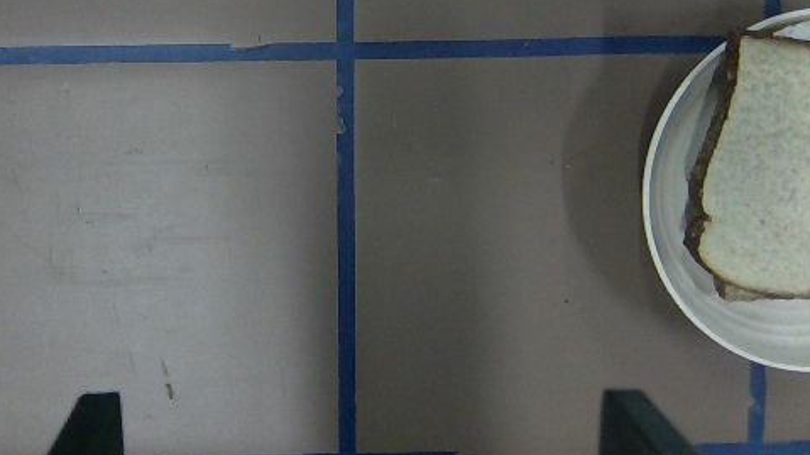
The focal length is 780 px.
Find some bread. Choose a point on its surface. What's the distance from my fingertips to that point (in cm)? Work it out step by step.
Where the fingertips would meet: at (354, 410), depth ~ 16.0 cm
Bread: at (760, 176), depth ~ 41.7 cm
Forward = object depth - fingertip depth = 41.7 - 16.0 = 25.7 cm
Right of the fingertips ~ 23.6 cm
Down from the fingertips ~ -3.1 cm
Distance = sqrt(forward**2 + right**2 + down**2) = sqrt(25.7**2 + 23.6**2 + (-3.1)**2) = 35.0 cm
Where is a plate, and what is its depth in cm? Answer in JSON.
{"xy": [783, 334], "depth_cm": 44.9}
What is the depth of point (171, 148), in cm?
44.6
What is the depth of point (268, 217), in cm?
45.0
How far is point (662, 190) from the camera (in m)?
0.44
